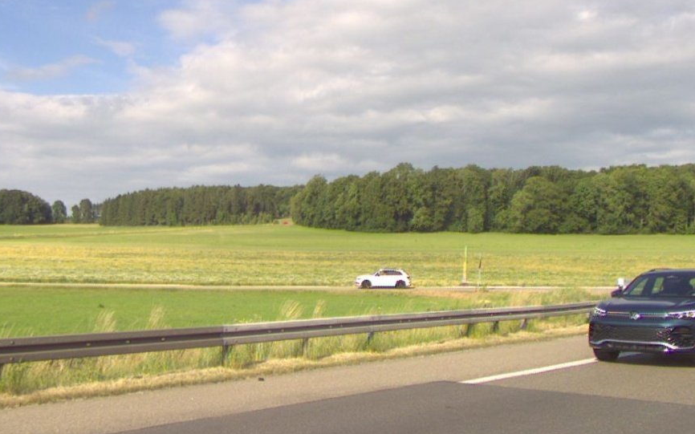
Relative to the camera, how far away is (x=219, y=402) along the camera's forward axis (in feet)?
30.0

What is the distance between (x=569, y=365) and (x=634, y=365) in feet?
3.35

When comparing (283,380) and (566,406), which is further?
(283,380)

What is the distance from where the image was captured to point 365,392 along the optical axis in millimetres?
10303

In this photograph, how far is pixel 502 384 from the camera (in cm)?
1149

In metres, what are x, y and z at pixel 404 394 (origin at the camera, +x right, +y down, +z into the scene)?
(0.69, 2.15, 10.32)

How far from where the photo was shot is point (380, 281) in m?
68.6

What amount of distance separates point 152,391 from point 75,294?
53.2m

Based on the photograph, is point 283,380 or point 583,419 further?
point 283,380

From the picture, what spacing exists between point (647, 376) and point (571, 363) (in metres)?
1.89

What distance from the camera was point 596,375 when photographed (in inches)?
503

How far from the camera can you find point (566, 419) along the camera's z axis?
28.9ft

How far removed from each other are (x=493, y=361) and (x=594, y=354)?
2.72 meters

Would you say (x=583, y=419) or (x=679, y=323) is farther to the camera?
(x=679, y=323)

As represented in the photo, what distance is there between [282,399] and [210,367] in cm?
240

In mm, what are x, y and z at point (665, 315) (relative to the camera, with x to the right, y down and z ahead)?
(5111, 1605, 14597)

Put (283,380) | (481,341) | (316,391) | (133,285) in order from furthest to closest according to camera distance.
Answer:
(133,285), (481,341), (283,380), (316,391)

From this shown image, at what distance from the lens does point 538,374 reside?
1283 centimetres

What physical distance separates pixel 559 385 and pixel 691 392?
59.1 inches

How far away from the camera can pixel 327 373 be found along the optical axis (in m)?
12.2

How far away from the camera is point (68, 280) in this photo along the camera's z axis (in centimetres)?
7528

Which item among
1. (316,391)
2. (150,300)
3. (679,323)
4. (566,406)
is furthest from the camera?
(150,300)

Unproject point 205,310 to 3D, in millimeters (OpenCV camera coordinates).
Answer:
(-8366, 5287, 46454)
